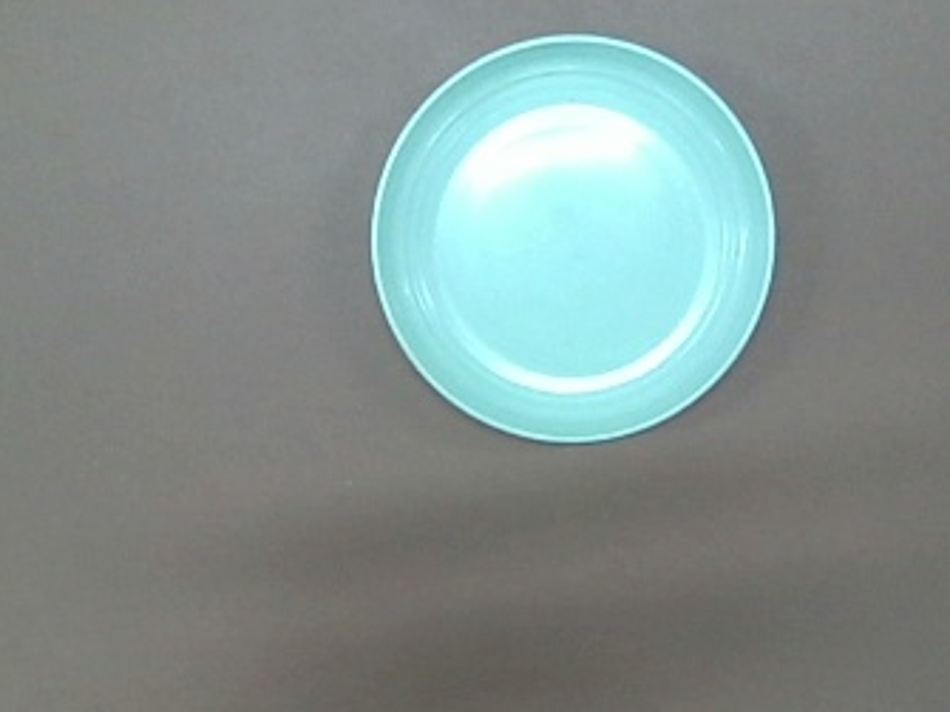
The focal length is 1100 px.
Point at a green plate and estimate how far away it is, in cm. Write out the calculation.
Pixel: (574, 205)
Endpoints: (572, 38), (572, 441)
Apparent size = 441 - 38 = 403 px
Actual size ≈ 19.7 cm
Depth = focal length · actual size / apparent size = 1100 · 19.7 / 403 = 53.8 cm
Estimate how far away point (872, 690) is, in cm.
59.8
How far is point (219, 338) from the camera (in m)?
0.572
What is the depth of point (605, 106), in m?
0.544
